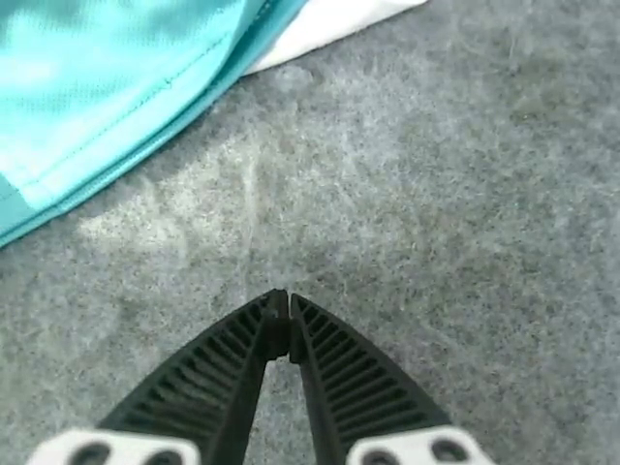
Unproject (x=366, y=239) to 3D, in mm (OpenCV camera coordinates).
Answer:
(15, 2, 139)

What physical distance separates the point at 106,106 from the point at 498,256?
0.441ft

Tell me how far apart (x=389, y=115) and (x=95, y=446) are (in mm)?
118

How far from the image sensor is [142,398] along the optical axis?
8.3 cm

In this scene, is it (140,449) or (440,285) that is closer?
(140,449)

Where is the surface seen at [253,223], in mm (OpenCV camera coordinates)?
(-21, -3, 141)

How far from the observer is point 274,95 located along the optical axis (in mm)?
144

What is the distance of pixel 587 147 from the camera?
0.139 metres

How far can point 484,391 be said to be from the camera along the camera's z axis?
13.3cm

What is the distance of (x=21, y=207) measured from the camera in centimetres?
14.1

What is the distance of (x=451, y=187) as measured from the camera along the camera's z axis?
13.9 cm

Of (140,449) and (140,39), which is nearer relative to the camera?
(140,449)

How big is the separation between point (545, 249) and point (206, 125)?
11.5 centimetres

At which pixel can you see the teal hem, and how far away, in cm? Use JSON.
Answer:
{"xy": [143, 122], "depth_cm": 14.2}

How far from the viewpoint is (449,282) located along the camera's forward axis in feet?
0.447

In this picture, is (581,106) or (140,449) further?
(581,106)

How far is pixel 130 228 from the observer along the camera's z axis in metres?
0.142

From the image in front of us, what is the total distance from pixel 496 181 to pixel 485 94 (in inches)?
1.13
